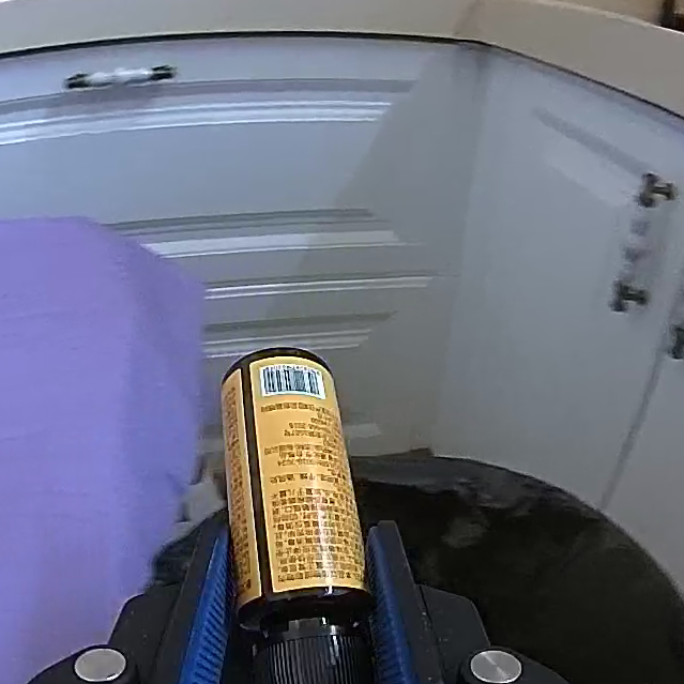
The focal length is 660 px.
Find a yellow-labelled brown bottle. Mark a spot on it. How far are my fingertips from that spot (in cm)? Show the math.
Where the fingertips would meet: pixel (307, 562), depth ≈ 12.9 cm
Yellow-labelled brown bottle: pixel (302, 594), depth ≈ 10.3 cm
Forward = object depth - fingertip depth = 10.3 - 12.9 = -2.6 cm
Right of the fingertips ≈ -0.1 cm
Down from the fingertips ≈ -0.2 cm
Total distance = √(forward² + right² + down²) = √((-2.6)² + (-0.1)² + (-0.2)²) = 2.6 cm
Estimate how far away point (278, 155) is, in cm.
73.8
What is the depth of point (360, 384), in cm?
96.1
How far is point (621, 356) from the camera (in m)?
0.535
